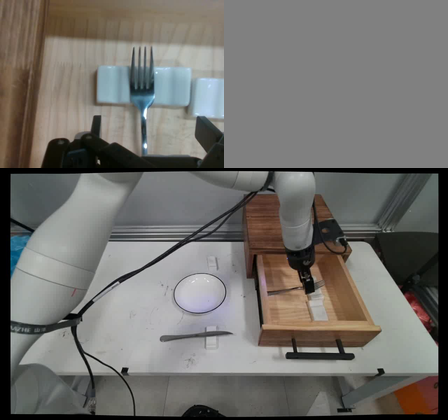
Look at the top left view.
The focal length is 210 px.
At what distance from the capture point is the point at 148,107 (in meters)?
0.246

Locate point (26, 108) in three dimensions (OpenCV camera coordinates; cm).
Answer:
(-6.5, 1.8, 16.2)

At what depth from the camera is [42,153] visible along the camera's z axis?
0.264m

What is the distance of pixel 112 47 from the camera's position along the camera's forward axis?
27.4cm

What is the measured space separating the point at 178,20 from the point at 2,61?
0.210 meters

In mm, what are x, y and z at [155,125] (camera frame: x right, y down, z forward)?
(53, 51, 258)

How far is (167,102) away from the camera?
0.804 feet

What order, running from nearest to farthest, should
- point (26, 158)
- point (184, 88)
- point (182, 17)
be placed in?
1. point (26, 158)
2. point (184, 88)
3. point (182, 17)

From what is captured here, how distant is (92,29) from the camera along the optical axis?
0.279m

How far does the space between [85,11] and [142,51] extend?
0.302 ft

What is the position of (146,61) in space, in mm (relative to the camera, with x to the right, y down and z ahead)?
(44, -28, 267)

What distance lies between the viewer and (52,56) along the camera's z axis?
279mm

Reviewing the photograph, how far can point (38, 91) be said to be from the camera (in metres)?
0.176

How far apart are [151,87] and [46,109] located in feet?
0.441

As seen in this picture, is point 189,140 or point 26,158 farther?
point 189,140

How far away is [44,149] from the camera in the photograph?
0.868 ft

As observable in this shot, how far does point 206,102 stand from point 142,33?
114 millimetres

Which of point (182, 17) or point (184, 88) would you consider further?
point (182, 17)

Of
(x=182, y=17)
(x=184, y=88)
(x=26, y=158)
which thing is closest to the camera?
(x=26, y=158)

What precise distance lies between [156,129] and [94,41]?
0.136 metres

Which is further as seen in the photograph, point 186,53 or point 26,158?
point 186,53

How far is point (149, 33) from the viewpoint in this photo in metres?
0.272

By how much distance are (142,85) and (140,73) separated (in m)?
0.014
